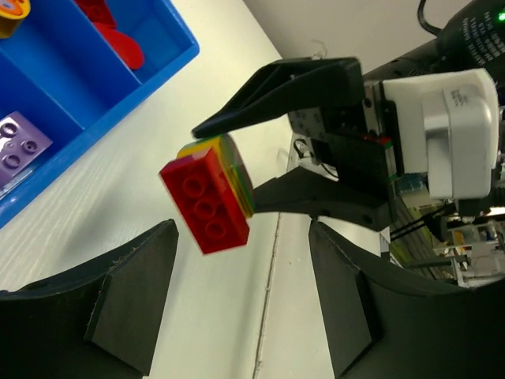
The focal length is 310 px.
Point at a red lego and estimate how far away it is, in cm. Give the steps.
Position in the image: (195, 181)
Opposite edges: (184, 156), (226, 248)
Span in the image = √((226 - 184)² + (248 - 156)²) = 101 px
Actual span ≈ 6.4 cm
Distance from the camera = focal length · actual span / span in the image = 310 · 6.4 / 101 = 19.6 cm
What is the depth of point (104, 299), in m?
0.08
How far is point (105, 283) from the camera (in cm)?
8.1
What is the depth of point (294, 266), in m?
0.53
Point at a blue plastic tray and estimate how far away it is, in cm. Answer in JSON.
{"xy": [65, 79], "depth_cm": 29.5}
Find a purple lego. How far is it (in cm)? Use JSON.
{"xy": [24, 142], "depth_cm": 21.7}
